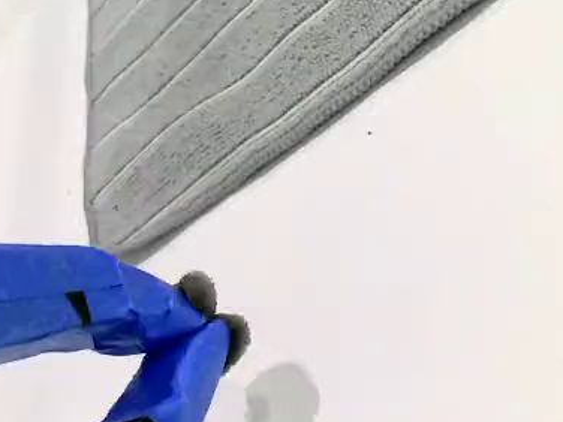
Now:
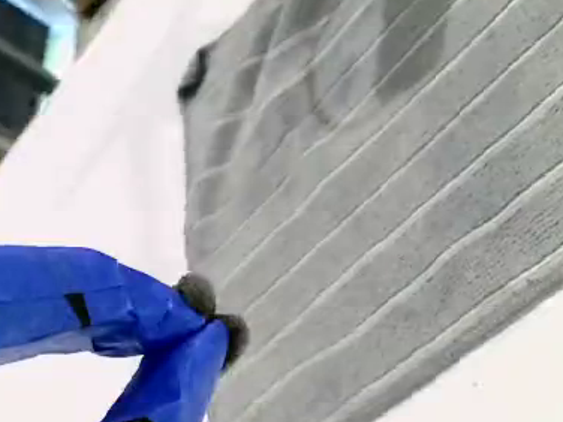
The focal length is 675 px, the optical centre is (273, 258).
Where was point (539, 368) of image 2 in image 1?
[458, 106]
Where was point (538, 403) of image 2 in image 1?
[446, 150]
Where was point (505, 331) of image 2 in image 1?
[426, 60]
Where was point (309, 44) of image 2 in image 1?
out of view
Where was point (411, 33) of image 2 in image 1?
out of view
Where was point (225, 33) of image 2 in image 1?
out of view
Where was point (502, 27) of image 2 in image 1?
out of view
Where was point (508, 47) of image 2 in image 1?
out of view
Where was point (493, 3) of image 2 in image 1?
out of view
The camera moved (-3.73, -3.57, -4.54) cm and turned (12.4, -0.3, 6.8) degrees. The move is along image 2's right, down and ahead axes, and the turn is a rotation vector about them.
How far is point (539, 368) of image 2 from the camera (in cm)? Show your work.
In image 1: (458, 106)
Lens distortion: small
With the camera's turn undone = (458, 106) rotated by (-12.4, 0.3, -6.8) degrees = (446, 234)
Shift in y = 234 - 368 = -134 px
Pixels from centre = 234 - 258 = -24 px
Depth = (focal length * move down - pixels from centre * move ahead) / shift = (675 * (-3.57) - (-24) * (-4.54)) / (-134) = (-2409.75 - 108.96) / (-134) = -2518.71 / (-134) = 18.8 cm
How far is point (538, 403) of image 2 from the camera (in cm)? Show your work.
In image 1: (446, 150)
Lens distortion: small
With the camera's turn undone = (446, 150) rotated by (-12.4, 0.3, -6.8) degrees = (442, 277)
Shift in y = 277 - 403 = -126 px
Pixels from centre = 277 - 258 = 19 px
Depth = (focal length * move down - pixels from centre * move ahead) / shift = (675 * (-3.57) - 19 * (-4.54)) / (-126) = (-2409.75 - (-86.26)) / (-126) = -2323.49 / (-126) = 18.4 cm
